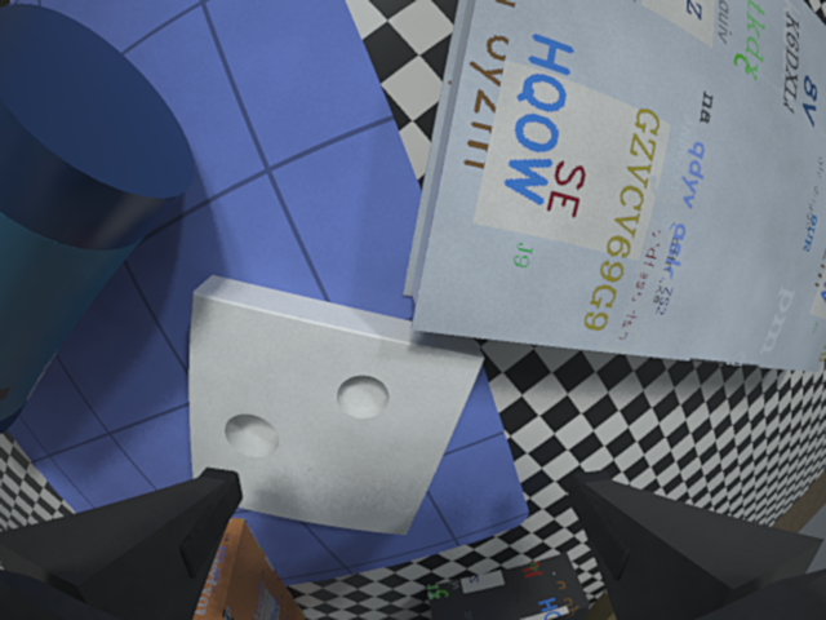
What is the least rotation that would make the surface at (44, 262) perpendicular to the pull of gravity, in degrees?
52

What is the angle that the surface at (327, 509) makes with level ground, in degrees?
0

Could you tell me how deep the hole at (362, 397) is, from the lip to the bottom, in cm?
0.5

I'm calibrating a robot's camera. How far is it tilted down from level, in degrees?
67

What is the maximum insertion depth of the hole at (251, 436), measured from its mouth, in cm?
0.9

